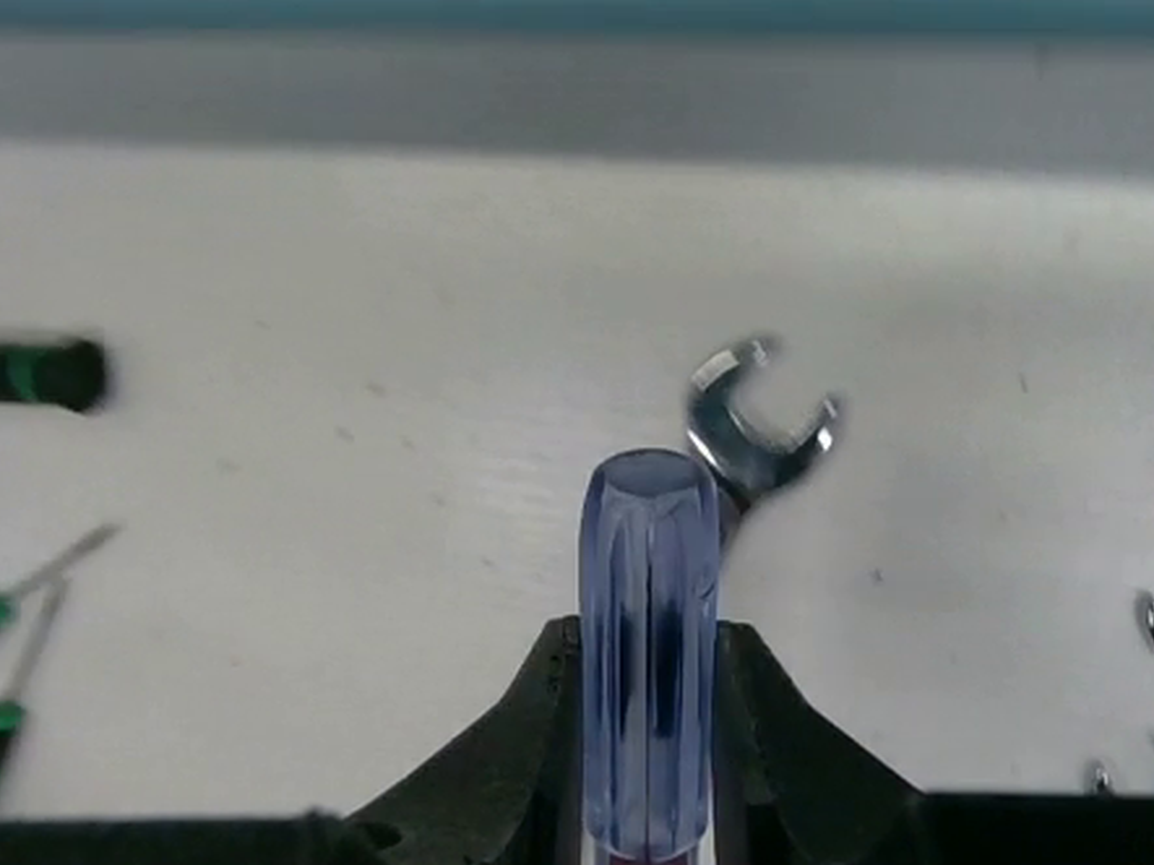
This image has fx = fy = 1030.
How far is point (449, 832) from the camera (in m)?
0.076
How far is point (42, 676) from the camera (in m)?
0.301
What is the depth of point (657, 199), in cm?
23.4
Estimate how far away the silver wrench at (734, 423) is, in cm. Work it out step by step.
Actual size ≈ 3.3 cm
Endpoints: (692, 378), (789, 483)
Size in the image = √((789 - 692)² + (483 - 378)²) = 143 px
Distance = focal length × actual size / size in the image = 1030 × 3.3 / 143 = 23.8 cm
